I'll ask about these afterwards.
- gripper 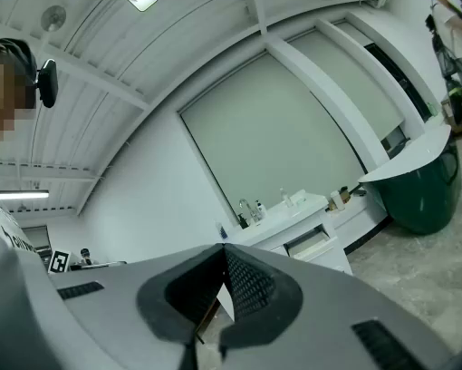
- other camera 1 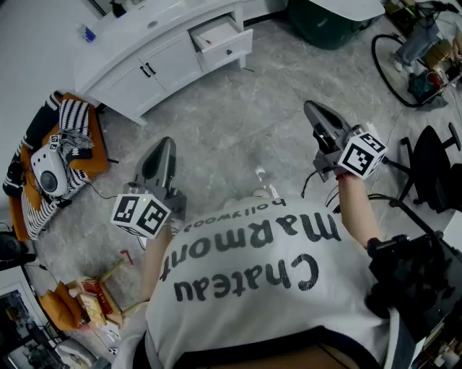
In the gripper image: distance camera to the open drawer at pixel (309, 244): 80 centimetres
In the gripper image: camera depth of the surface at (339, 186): 125 centimetres
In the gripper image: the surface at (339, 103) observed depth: 105 centimetres
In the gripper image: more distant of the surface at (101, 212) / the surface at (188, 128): the surface at (101, 212)
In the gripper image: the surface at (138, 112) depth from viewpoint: 156 centimetres
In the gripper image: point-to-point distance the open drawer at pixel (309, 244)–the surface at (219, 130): 146 centimetres
